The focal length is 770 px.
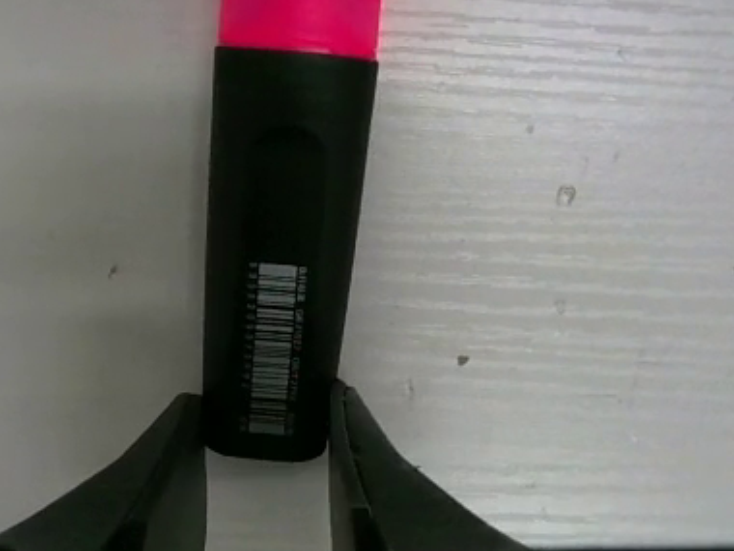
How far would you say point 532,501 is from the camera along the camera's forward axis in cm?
16.0

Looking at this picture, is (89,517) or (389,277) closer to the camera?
(89,517)

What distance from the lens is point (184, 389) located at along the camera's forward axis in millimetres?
149

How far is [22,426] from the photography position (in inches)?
5.83

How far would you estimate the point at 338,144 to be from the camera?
128 mm

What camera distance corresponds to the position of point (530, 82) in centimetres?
14.4

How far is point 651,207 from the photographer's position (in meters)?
0.15

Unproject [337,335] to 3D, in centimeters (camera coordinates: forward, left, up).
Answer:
(13.9, 0.6, -1.1)

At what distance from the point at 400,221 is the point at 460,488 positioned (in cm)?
5.7

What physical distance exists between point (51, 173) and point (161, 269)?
0.089ft

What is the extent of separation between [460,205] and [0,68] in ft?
0.29

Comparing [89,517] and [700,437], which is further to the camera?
[700,437]

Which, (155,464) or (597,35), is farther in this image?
(597,35)

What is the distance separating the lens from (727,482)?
16.2 centimetres

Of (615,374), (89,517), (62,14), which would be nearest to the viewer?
(89,517)

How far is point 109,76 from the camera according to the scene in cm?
13.7

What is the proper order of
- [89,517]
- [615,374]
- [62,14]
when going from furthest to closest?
[615,374]
[62,14]
[89,517]

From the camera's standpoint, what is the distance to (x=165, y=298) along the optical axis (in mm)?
145

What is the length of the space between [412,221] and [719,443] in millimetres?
79

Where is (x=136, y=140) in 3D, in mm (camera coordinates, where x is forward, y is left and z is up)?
(139, 43, 25)

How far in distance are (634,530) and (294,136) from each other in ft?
0.36

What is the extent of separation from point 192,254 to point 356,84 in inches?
1.77

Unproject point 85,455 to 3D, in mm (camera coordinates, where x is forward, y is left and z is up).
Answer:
(150, 58, -37)
